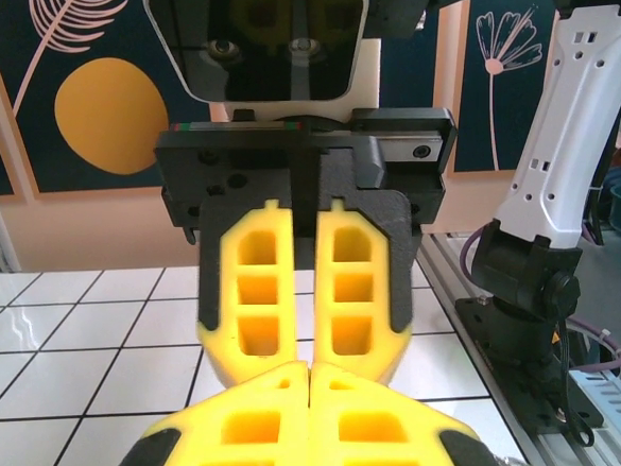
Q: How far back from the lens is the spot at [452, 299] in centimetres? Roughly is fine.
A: 56cm
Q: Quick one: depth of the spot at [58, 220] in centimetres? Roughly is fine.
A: 72cm
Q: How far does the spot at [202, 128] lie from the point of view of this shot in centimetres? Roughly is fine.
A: 13cm
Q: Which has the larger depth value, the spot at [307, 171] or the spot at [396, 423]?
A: the spot at [307, 171]
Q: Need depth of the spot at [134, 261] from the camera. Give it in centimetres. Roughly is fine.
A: 75cm
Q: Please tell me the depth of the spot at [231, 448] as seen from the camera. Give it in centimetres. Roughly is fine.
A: 6cm
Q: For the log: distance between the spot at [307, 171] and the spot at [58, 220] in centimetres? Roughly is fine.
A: 73cm
